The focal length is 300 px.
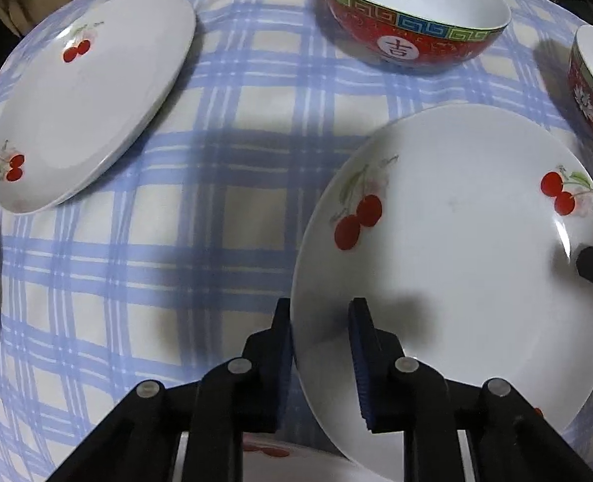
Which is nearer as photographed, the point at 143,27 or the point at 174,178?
the point at 174,178

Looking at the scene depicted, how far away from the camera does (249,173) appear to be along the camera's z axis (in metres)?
0.142

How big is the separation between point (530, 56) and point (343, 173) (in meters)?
0.200

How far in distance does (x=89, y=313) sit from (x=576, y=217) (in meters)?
0.286

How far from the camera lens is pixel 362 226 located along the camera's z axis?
127mm

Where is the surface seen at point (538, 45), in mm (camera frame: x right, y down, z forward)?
(196, -162, 150)

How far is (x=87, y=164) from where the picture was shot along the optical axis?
15.0 cm

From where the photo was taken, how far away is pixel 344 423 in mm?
103

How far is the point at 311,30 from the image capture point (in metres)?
0.158

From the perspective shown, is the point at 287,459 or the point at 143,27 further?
the point at 143,27

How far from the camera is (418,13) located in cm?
15.6

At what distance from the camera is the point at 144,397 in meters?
0.066

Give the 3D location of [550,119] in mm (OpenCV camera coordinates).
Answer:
(171, -82, 141)

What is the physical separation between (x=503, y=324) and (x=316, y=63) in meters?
0.179

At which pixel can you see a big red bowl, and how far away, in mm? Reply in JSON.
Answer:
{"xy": [412, 27], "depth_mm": 102}

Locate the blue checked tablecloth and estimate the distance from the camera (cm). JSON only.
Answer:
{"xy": [188, 224], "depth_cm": 13.9}

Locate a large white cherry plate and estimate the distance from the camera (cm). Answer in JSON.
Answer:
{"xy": [454, 255], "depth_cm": 13.4}

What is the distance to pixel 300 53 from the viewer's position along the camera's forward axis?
15.4cm

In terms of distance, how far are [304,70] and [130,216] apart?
0.123m
